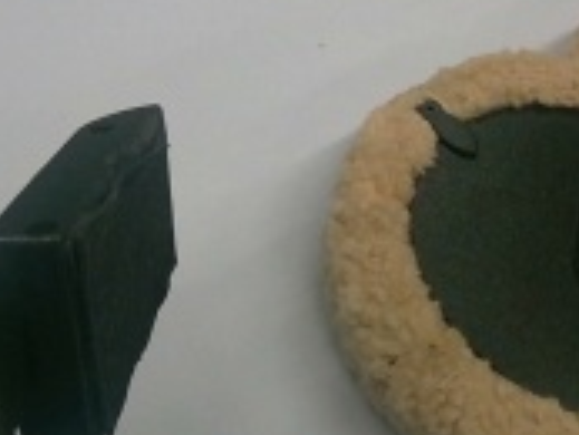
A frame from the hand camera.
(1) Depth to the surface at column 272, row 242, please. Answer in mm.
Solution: It's 201 mm away.
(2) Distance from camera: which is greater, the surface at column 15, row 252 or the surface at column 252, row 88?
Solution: The surface at column 252, row 88, it's more distant.
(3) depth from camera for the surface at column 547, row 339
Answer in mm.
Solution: Depth: 171 mm.
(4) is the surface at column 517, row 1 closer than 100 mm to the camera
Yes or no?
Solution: No.
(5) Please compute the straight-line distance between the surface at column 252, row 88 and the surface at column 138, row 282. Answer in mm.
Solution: 148 mm
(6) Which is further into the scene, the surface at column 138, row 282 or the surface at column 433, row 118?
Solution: The farther one is the surface at column 433, row 118.
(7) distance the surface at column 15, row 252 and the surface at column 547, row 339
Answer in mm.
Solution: About 134 mm apart.
